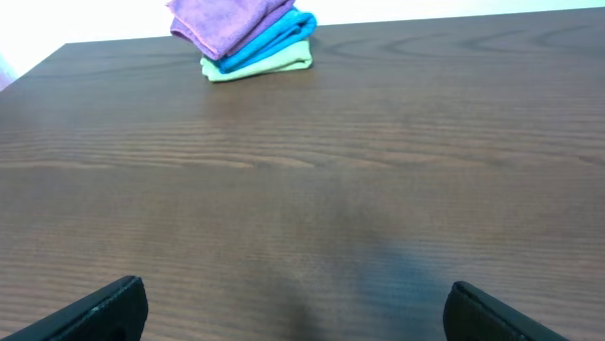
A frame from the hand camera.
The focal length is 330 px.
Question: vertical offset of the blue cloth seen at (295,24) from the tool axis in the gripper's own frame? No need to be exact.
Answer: 7 centimeters up.

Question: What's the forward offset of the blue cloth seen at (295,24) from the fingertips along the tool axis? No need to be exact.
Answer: 42 centimeters.

